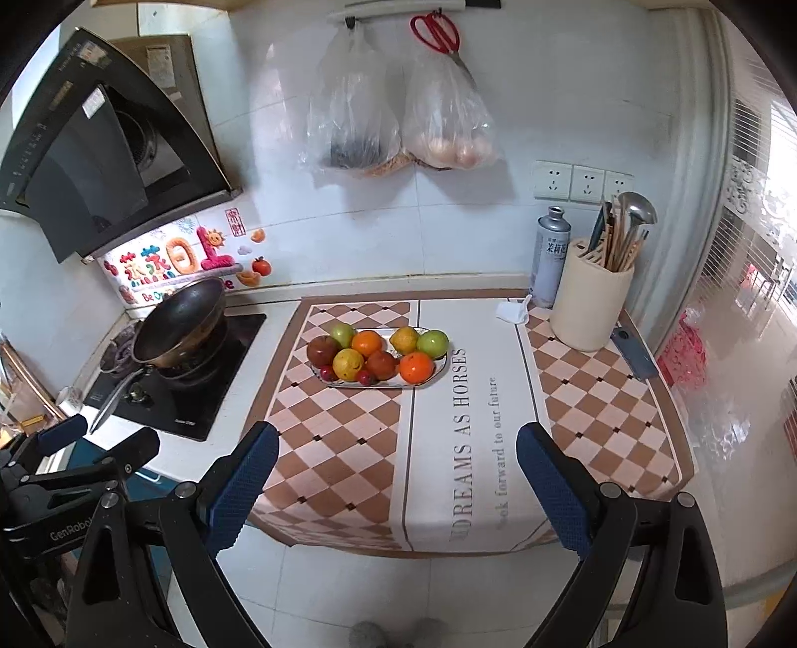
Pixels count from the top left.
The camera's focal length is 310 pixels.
If you pull the wok toward the centre of the photo, on which side of it are you, right or left?
Right.

To widen the gap between the bright orange near (416, 368) and the wok by nudging only the wok, which side of the wok do you touch, left or right, in the camera's view?
Right.

If you faced the camera, which of your ears, right or left, would be nearer to the utensil holder near (591, 298)?
Left.

In photo terms, if a rope tied to the utensil holder near (591, 298) is pulled leftwards, does the utensil holder near (591, 298) move toward the centre or away from the centre?
Toward the centre.

